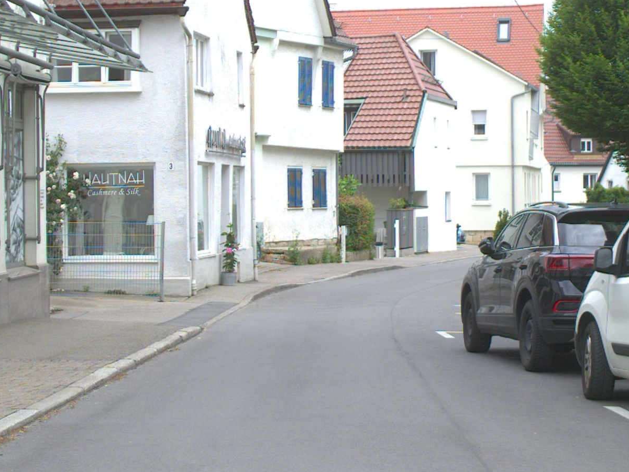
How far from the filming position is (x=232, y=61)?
34149mm

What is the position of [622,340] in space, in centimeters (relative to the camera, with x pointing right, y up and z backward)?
(231, -78, -1354)

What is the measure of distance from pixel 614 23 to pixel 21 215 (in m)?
26.8

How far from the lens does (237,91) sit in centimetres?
3441

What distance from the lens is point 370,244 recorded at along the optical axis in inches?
2136

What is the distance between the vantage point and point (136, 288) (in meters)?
30.9

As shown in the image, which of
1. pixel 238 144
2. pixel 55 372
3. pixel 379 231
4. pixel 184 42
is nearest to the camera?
pixel 55 372

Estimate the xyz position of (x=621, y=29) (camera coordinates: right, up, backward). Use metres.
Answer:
(7.75, 5.18, -45.53)

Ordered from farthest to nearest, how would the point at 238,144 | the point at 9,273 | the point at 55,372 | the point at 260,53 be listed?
the point at 260,53 > the point at 238,144 > the point at 9,273 > the point at 55,372

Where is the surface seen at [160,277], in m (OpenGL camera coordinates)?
(-2.66, -0.72, -30.98)

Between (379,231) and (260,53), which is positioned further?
(379,231)

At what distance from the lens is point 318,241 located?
49.6 m

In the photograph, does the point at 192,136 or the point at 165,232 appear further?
the point at 165,232

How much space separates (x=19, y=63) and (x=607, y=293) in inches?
411

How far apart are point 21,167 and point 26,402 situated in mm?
8823

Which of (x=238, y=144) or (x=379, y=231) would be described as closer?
(x=238, y=144)

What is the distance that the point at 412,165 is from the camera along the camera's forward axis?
63.8 m

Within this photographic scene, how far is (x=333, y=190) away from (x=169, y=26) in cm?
1983

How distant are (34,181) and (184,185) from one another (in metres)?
7.13

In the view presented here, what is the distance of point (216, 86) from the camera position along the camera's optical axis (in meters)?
33.1

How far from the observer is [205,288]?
31.0 metres

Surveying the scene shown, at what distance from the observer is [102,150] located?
31.1 metres

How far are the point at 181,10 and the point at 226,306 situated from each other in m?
5.16
